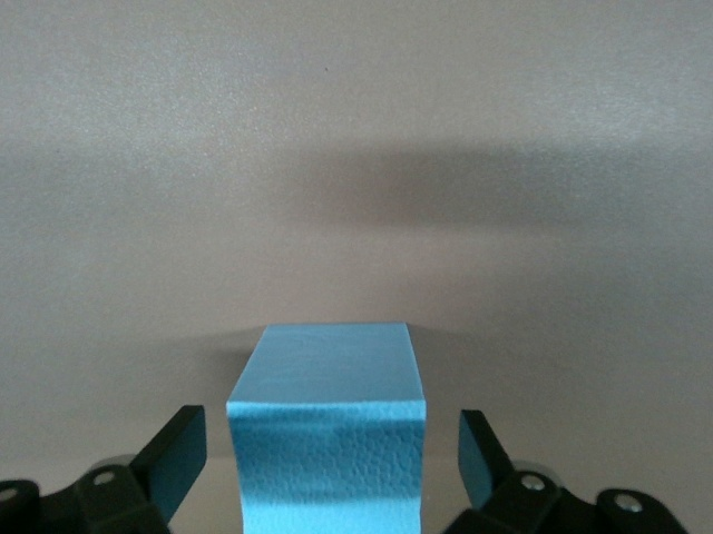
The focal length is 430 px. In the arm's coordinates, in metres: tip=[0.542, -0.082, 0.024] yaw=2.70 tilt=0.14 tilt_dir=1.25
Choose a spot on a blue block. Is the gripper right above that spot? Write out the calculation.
Blue block: at (329, 445)
Spot straight below the gripper: (332, 434)
Gap right in the picture ≈ 0.001 m
Gap up in the picture ≈ 0.021 m (as if seen from straight overhead; perspective puts the point's pixel below the landing spot)
Picture right, in the arm's axes = (cos(yaw), sin(yaw)) = (cos(2.70), sin(2.70)) = (-0.904, 0.427)
Picture up, in the arm's axes = (-sin(yaw), cos(yaw)) = (-0.427, -0.904)
Move = gap right × picture right + gap up × picture up = 0.001 × (-0.904, 0.427) + 0.021 × (-0.427, -0.904) = (-0.010, -0.019) m
Goal = tip + move = (0.542, -0.082) + (-0.010, -0.019) = (0.532, -0.101) m
Distance to move = √((-0.010)² + (-0.019)²) = 0.021 m
Lined up (within 0.02 m)? 0.021 ≥ 0.02, so no
